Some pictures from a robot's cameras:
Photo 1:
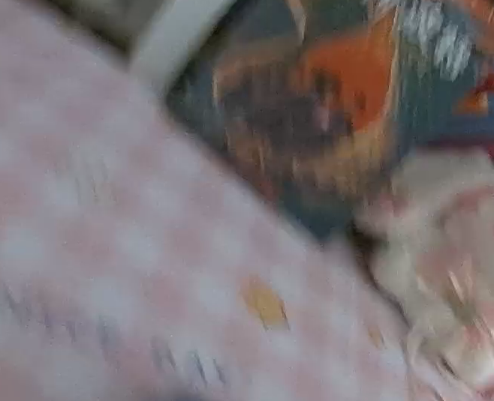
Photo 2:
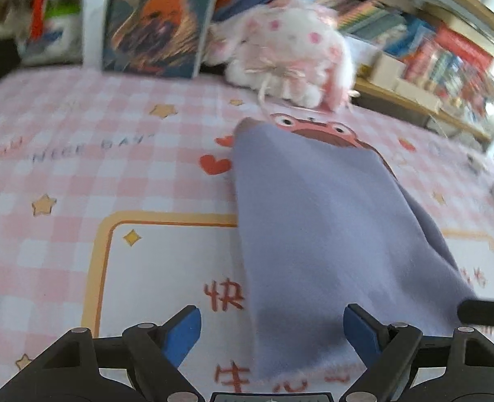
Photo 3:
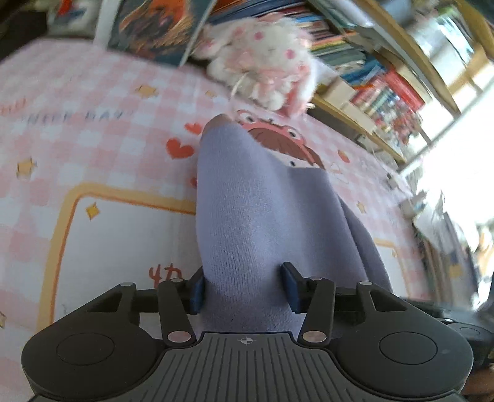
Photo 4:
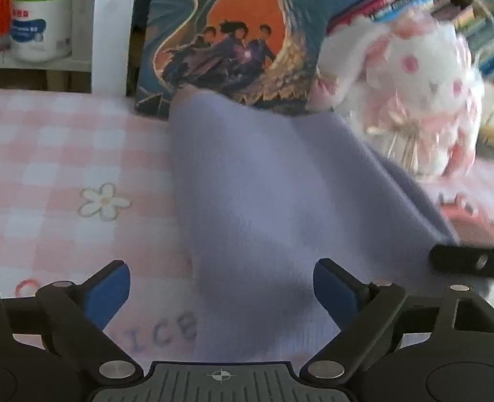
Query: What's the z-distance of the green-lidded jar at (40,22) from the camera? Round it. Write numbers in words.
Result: thirty-two centimetres
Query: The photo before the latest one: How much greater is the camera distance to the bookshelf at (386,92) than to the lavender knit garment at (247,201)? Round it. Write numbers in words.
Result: thirty-five centimetres
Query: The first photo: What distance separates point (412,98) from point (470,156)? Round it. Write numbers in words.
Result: ten centimetres
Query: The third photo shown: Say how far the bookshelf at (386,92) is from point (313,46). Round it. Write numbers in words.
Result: twenty-six centimetres
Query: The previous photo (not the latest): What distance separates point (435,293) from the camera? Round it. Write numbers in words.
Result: thirty-eight centimetres
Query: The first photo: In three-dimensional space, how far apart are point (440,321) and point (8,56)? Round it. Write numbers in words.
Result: thirty-nine centimetres
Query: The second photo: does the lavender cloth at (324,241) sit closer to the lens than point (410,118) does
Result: yes
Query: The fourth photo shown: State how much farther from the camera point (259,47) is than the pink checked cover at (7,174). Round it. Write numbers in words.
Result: seven centimetres
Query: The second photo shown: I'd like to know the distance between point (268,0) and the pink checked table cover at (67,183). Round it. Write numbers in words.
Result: forty-six centimetres
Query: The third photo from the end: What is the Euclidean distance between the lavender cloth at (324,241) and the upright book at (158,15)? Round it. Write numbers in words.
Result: forty-two centimetres
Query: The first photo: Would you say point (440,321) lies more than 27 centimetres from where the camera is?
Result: yes
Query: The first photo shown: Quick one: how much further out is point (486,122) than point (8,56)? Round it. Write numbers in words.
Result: fourteen centimetres
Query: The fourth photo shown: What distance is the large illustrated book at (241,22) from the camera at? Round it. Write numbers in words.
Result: twenty-nine centimetres
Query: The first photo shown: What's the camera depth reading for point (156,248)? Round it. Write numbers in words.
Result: thirty-three centimetres
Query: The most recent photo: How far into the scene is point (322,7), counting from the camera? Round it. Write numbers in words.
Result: twenty-eight centimetres
